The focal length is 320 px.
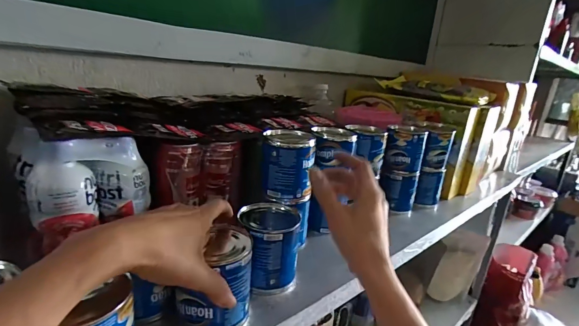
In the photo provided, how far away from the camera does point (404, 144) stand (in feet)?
1.879

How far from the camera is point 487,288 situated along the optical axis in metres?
1.156

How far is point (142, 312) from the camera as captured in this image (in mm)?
298

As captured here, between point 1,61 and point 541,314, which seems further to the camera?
point 541,314

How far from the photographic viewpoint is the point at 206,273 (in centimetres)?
26.0

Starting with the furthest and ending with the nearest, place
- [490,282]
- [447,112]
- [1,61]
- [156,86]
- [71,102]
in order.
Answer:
[490,282] → [447,112] → [156,86] → [1,61] → [71,102]

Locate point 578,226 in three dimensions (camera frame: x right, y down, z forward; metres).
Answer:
(1.907, 0.416, 2.105)

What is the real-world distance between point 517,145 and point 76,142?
71.03 inches

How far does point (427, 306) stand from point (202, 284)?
3.437 ft

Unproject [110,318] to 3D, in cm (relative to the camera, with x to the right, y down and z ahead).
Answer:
(-11.8, 10.3, 21.2)

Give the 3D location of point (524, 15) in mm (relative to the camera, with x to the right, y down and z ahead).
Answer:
(646, -406, 877)

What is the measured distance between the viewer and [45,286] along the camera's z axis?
179mm

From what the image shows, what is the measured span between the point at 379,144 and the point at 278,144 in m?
0.204

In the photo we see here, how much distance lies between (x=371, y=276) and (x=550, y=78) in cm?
234.4

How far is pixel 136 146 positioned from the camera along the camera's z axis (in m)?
0.363

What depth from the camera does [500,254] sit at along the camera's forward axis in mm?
1274

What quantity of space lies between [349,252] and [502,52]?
3.100 ft

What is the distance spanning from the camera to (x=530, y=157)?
1757 millimetres

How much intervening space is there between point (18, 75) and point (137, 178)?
22.5cm

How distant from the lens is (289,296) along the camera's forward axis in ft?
1.200

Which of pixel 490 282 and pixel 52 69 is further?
pixel 490 282

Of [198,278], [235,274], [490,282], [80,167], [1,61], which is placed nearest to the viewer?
[198,278]

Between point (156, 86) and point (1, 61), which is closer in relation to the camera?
point (1, 61)
